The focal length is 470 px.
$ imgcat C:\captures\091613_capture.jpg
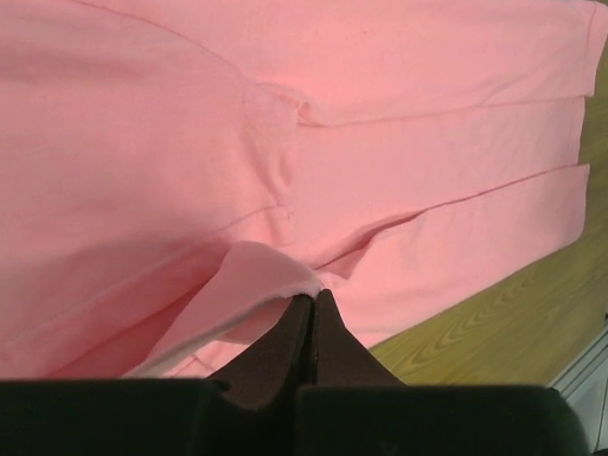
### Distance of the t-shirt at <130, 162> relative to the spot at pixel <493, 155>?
31.0 centimeters.

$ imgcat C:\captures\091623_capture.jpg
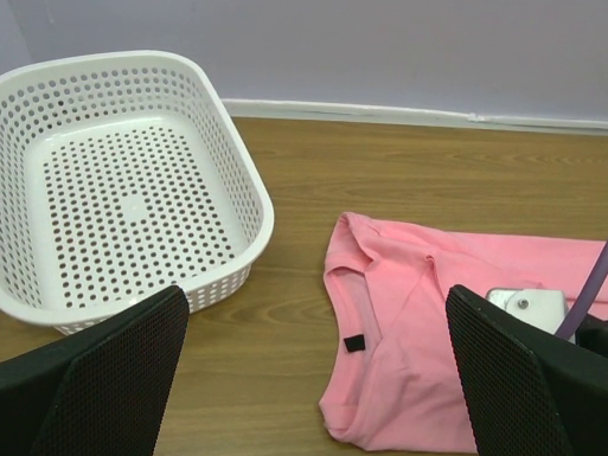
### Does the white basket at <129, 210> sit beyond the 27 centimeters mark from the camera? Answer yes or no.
Yes.

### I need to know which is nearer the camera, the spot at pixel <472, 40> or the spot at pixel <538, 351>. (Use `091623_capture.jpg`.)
The spot at pixel <538, 351>.

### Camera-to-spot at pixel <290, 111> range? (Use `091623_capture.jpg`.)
68.0 centimeters.

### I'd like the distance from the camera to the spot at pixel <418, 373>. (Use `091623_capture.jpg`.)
42.8 centimeters.

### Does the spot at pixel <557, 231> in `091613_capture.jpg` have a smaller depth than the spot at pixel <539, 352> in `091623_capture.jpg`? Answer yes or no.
No.

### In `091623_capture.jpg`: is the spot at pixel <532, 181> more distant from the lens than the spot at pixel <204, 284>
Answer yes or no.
Yes.

